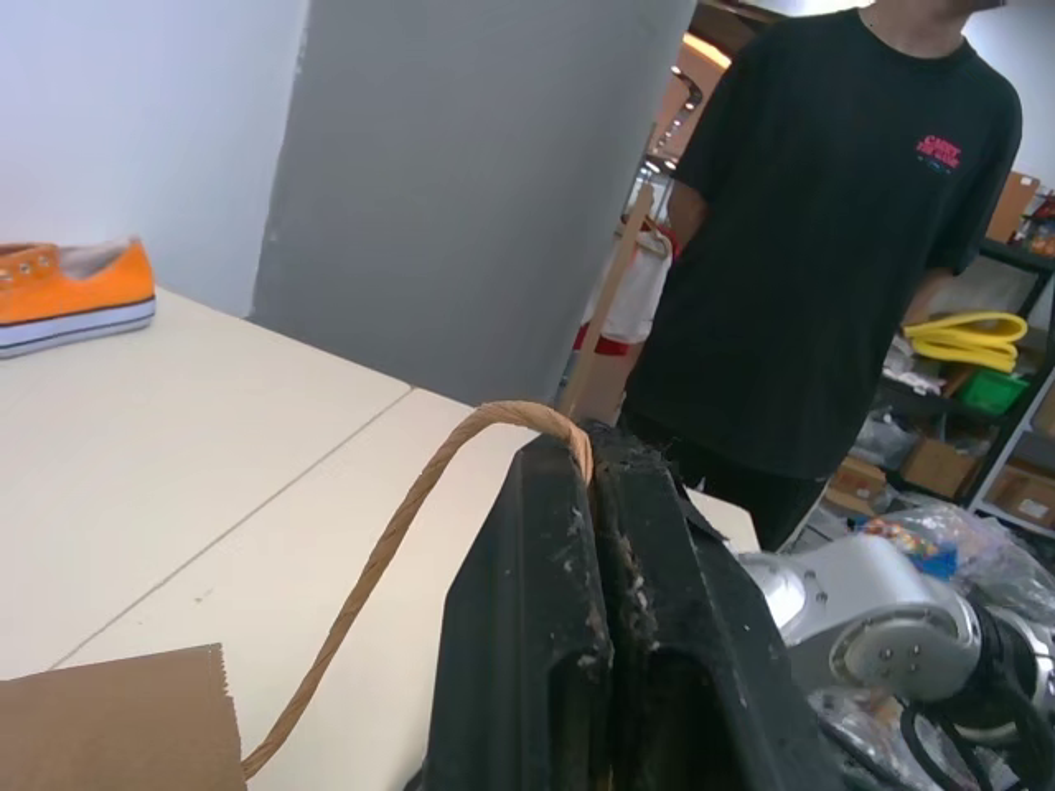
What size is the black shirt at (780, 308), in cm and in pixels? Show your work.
Physical size ≈ 58.4 cm
Edges: (714, 450), (901, 52)
Size in the image = √((901 − 714)² + (450 − 52)²) = 440 px
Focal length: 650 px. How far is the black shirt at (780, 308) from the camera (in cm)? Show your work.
Distance = focal length × physical size ÷ size in the image = 650 × 58.4 ÷ 440 = 86.3 cm
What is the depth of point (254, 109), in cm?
82.6
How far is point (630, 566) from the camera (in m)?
0.063
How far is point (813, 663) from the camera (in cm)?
27.7
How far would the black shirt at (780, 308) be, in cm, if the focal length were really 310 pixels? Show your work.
Distance = focal length × physical size ÷ size in the image = 310 × 58.4 ÷ 440 = 41.1 cm
